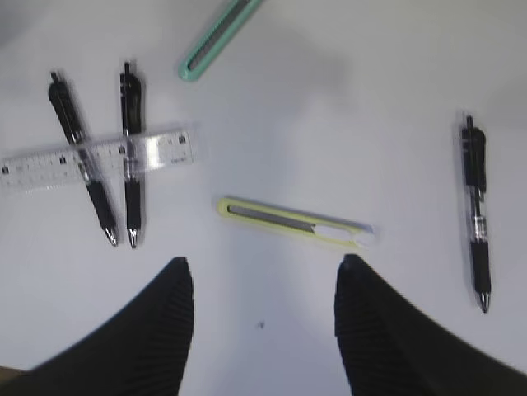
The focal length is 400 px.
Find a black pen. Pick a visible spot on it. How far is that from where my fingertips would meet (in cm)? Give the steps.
Where the fingertips would meet: at (261, 267), depth ≈ 12.1 cm
Black pen: at (473, 136), depth ≈ 30.2 cm
Ahead = object depth - fingertip depth = 30.2 - 12.1 = 18.1 cm
Right of the fingertips ≈ 15.5 cm
Down from the fingertips ≈ -6.0 cm
Total distance = √(ahead² + right² + down²) = √(18.1² + 15.5² + (-6.0)²) = 24.6 cm
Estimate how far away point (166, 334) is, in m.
0.090
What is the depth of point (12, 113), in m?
0.344
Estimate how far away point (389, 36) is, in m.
0.312
